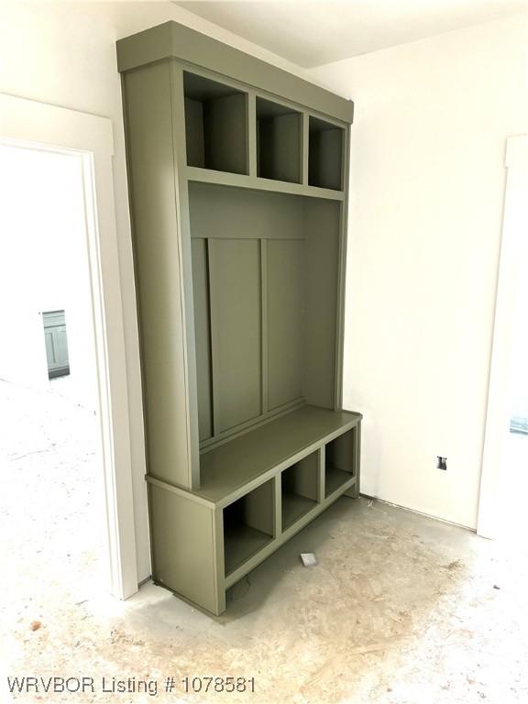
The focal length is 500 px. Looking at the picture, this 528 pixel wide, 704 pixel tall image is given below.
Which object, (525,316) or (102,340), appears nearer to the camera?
(102,340)

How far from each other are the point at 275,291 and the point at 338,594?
68.6 inches

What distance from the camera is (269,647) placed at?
86.4 inches

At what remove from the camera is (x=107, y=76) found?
213 centimetres

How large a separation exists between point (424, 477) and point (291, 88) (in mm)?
2407

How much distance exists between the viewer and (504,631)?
2.27 meters

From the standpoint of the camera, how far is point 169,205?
2.13 metres

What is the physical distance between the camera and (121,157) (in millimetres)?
2217

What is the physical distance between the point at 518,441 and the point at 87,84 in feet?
13.9

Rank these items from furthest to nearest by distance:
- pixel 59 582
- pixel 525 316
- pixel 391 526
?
pixel 525 316 > pixel 391 526 > pixel 59 582

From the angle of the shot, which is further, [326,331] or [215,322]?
[326,331]

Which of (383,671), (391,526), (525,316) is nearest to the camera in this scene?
(383,671)

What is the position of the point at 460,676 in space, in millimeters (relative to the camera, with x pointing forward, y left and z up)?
(2041, -796, -1312)

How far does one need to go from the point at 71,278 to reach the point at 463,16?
399 centimetres

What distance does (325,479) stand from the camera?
11.1 feet

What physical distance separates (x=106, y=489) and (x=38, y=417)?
3043 millimetres

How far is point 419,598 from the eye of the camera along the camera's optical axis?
2492 mm

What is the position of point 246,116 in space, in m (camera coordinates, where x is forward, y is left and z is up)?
(2.38, 0.08, 1.11)

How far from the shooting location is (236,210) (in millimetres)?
2770

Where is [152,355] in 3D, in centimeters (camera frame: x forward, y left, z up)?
(237, 52, -2)

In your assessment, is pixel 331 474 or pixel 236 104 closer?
pixel 236 104

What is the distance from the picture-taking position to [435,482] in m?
3.18

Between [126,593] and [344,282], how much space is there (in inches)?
86.5
